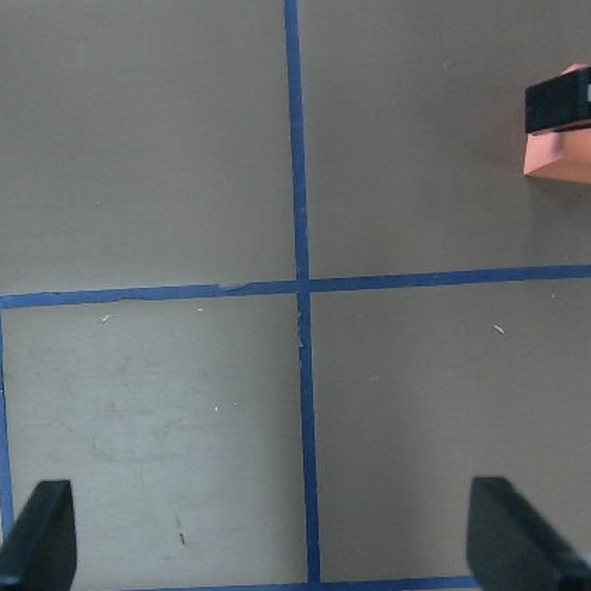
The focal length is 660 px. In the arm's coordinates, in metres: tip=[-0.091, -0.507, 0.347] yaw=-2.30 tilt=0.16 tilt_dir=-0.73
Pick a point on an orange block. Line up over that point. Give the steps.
Orange block: at (584, 156)
Going straight down, the gripper lands at: (250, 364)
Error right in the picture ≈ 0.220 m
Error up in the picture ≈ 0.139 m
Picture right, in the arm's axes = (cos(yaw), sin(yaw)) = (cos(-2.30), sin(-2.30)) = (-0.666, -0.746)
Picture up, in the arm's axes = (-sin(yaw), cos(yaw)) = (0.746, -0.666)
Move = error right × picture right + error up × picture up = 0.220 × (-0.666, -0.746) + 0.139 × (0.746, -0.666) = (-0.043, -0.257) m
New position = tip + move = (-0.091, -0.507) + (-0.043, -0.257) = (-0.134, -0.764) m
Length of the move = √((-0.043)² + (-0.257)²) = 0.261 m
Lined up before the move (within 0.02 m)? 0.261 ≥ 0.02, so no
